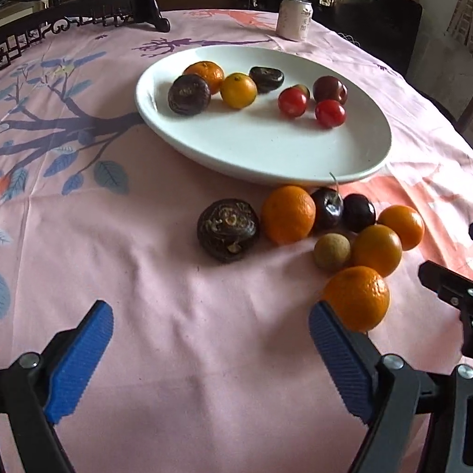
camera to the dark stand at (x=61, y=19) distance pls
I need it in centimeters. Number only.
36.9

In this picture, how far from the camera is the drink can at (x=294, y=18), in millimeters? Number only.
420

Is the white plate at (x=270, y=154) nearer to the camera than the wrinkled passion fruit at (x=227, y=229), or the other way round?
wrinkled passion fruit

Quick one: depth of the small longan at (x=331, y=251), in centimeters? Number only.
16.6

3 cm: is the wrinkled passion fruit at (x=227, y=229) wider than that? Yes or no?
Yes.

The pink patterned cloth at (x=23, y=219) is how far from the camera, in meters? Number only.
0.186

